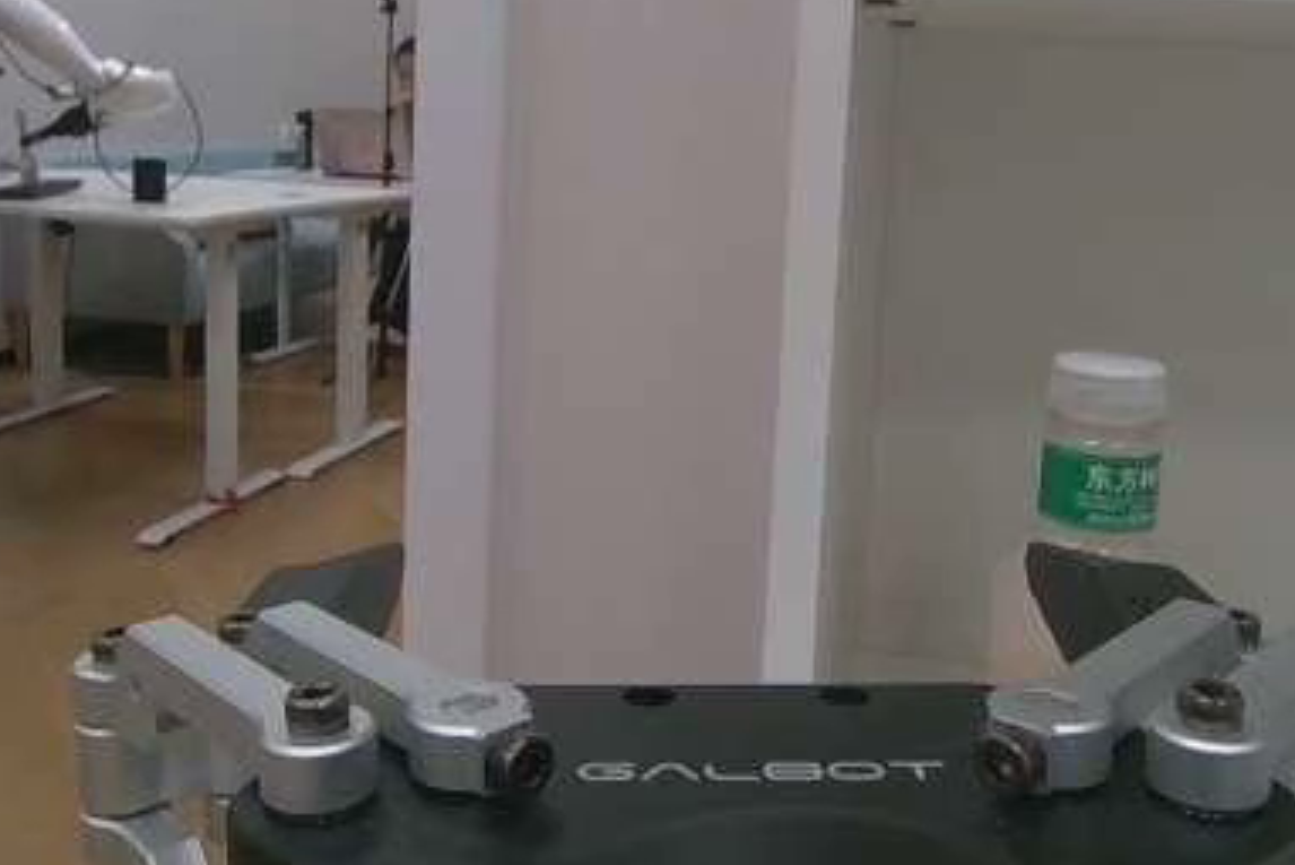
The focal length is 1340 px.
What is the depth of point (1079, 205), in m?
0.663
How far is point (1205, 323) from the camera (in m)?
0.655
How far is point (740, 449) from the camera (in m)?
0.732
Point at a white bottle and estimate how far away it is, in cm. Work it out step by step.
Location: (1100, 479)
Edges: (1039, 508), (1150, 539)
Apparent span = √((1150 - 1039)² + (539 - 508)²) = 115 px
Physical span ≈ 3.8 cm
Depth = focal length × physical span / apparent span = 1340 × 3.8 / 115 = 44.3 cm
